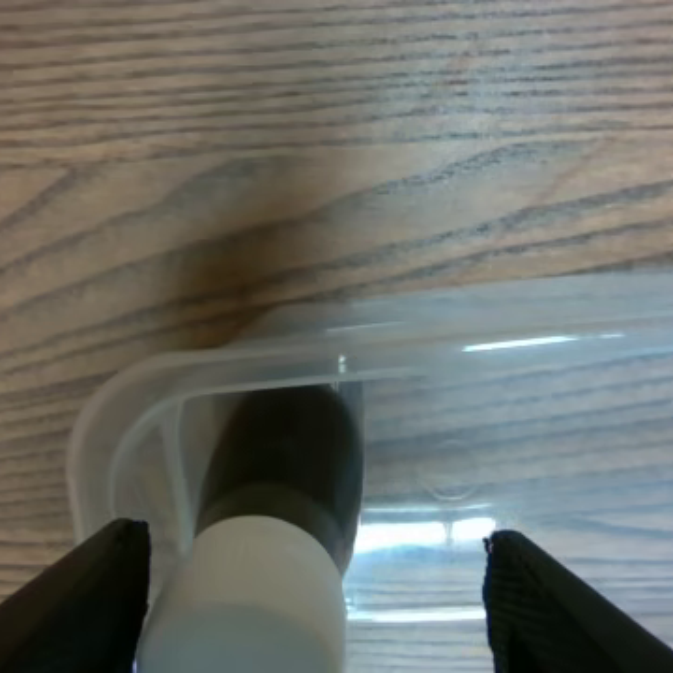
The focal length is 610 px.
My fingers vs the white cap: how far apart, left to right?

left by 0.8 cm

